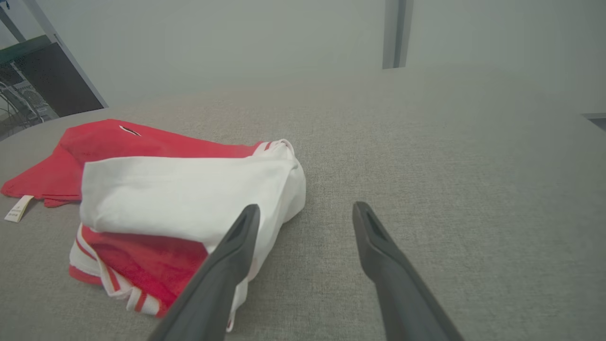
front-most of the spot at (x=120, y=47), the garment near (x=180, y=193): The garment near (x=180, y=193)
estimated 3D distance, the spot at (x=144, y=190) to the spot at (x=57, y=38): 99.5 cm
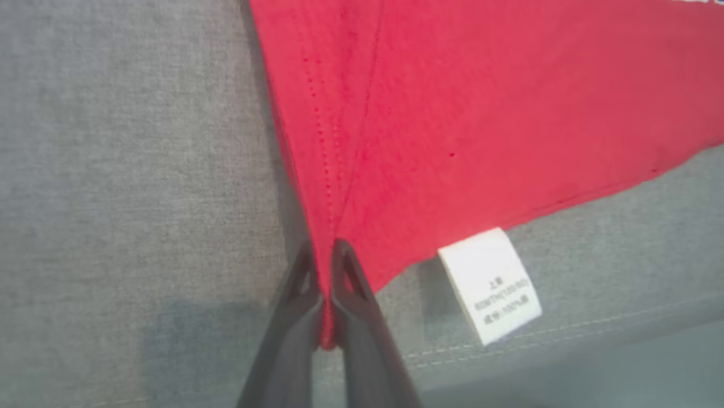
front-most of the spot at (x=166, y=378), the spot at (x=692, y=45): The spot at (x=166, y=378)
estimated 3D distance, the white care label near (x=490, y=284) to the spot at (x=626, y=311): 10.0 cm
